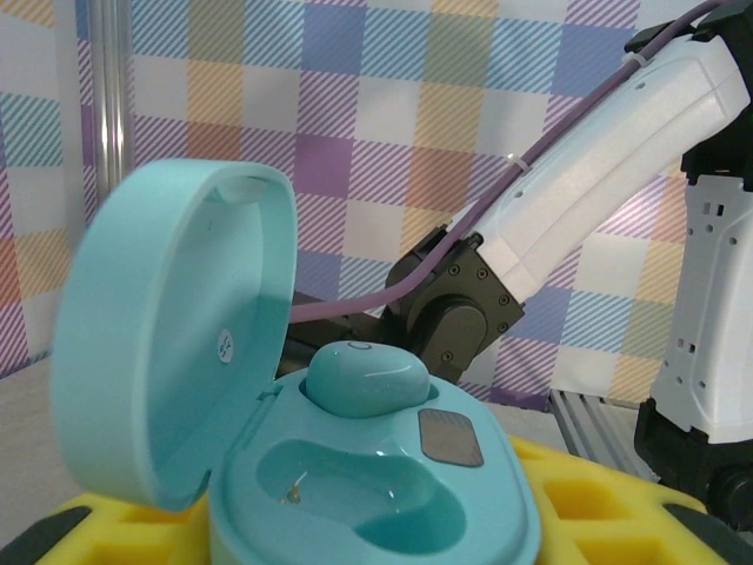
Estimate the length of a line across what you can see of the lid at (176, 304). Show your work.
True size: about 4.7 cm
Opposite edges: (134, 502), (207, 161)
Size in pixels = sqrt((207 - 134)^2 + (502 - 161)^2) = 349 px
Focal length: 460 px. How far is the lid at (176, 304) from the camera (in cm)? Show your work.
Distance from the camera = focal length * true size / size in pixels = 460 * 4.7 / 349 = 6.2 cm
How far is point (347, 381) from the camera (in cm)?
8.5
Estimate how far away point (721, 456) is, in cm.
34.1
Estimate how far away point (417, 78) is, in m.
0.647
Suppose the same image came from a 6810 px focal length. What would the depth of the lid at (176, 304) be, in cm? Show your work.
Distance from the camera = focal length * true size / size in pixels = 6810 * 4.7 / 349 = 91.7 cm
